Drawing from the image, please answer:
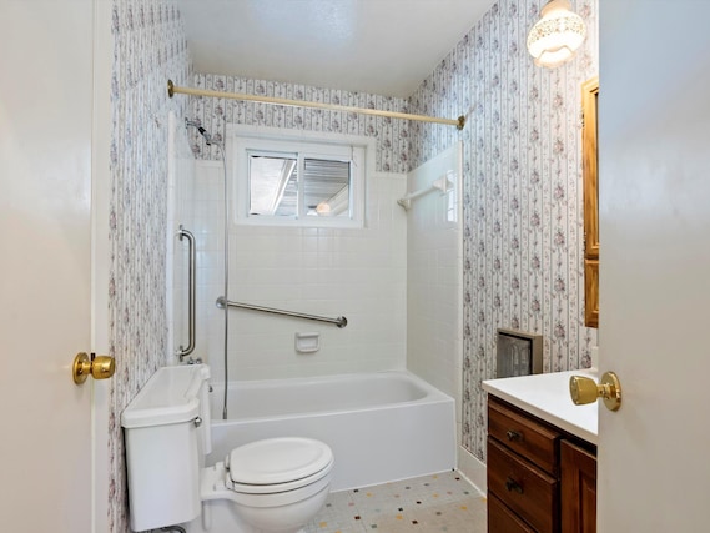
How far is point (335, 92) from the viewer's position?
305 centimetres

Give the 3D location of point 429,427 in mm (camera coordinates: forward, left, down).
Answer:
(2338, -458, 978)

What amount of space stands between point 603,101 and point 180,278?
213 centimetres

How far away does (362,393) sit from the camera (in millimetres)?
2953

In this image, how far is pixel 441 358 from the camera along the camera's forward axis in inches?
102

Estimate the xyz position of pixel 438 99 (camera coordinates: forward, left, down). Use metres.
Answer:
(2.67, -0.58, -1.16)

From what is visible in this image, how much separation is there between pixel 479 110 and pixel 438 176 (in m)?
0.54

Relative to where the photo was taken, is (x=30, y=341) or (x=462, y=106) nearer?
(x=30, y=341)

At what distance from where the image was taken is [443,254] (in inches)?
100

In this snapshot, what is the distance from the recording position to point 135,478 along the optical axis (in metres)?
1.25

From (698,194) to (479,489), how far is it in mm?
2093

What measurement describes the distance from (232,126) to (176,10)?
823 mm

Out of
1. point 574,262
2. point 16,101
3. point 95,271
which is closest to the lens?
point 16,101

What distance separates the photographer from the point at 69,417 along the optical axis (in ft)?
2.59

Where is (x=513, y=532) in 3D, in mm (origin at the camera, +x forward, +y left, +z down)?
(1180, -491, 821)

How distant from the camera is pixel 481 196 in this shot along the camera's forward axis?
7.12ft

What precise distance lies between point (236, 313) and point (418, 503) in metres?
1.72

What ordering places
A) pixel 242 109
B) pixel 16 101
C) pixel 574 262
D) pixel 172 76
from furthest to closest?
pixel 242 109
pixel 172 76
pixel 574 262
pixel 16 101

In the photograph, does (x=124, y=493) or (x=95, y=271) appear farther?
(x=124, y=493)

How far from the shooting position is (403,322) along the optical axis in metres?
3.16

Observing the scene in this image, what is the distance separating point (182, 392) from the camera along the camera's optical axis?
1451mm

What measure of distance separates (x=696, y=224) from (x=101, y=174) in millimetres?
1207

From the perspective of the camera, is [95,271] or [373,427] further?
[373,427]
